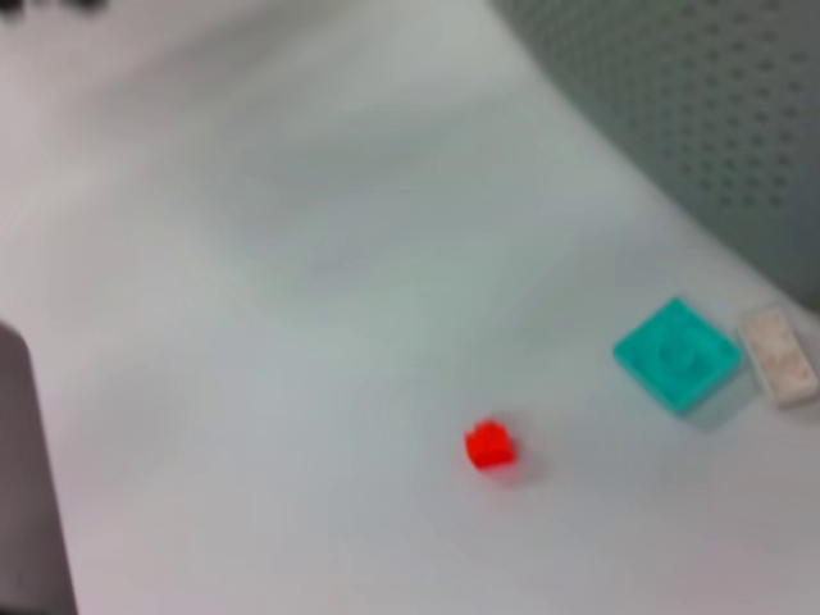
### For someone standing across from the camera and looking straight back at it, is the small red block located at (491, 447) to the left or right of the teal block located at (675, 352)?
right

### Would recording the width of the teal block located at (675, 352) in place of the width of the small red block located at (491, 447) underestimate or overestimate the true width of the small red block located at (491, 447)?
overestimate

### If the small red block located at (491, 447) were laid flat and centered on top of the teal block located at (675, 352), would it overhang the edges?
no

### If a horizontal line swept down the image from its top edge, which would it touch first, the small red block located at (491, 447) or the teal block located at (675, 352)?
the teal block

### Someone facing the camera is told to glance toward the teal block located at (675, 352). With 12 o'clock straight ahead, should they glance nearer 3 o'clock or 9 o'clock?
9 o'clock

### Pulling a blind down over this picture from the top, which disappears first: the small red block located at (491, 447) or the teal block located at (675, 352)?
the teal block

